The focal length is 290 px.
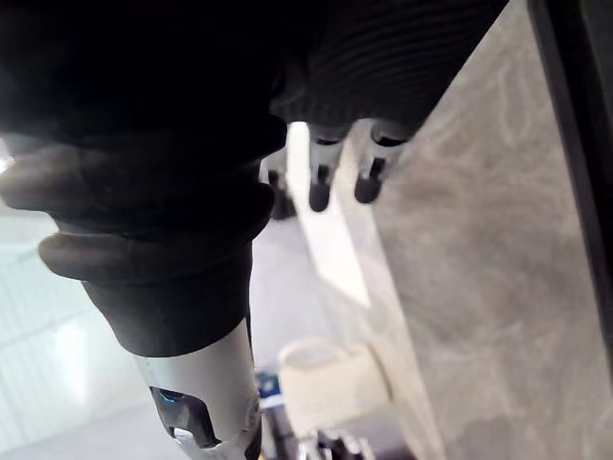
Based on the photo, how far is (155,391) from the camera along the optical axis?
0.220ft

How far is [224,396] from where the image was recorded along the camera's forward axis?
0.070 meters

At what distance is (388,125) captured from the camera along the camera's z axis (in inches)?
4.22

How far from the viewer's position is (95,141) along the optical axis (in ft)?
0.132

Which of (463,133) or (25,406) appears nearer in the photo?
(463,133)

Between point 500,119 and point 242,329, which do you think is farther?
point 500,119

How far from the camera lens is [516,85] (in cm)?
21.1

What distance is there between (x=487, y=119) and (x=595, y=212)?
0.116m

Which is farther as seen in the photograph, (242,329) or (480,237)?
(480,237)

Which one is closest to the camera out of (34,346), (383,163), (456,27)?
(456,27)

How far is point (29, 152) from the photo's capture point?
42 millimetres

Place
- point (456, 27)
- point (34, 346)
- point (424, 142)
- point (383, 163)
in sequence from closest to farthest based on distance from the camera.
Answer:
point (456, 27), point (383, 163), point (424, 142), point (34, 346)

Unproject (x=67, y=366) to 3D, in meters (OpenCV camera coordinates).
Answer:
(-0.594, 0.318, 0.741)

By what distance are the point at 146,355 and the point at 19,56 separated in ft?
0.177

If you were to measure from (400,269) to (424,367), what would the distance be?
0.079 m

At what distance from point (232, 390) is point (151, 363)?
2.0 cm

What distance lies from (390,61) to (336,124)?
0.028 metres

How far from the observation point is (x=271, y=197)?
0.222 feet

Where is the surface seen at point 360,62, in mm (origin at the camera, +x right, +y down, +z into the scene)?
(13, -38, 61)

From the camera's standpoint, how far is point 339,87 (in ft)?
0.227

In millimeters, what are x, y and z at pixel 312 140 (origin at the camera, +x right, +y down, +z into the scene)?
(7, -47, 132)

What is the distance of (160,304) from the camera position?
0.185ft

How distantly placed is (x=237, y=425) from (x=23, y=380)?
1.011 m
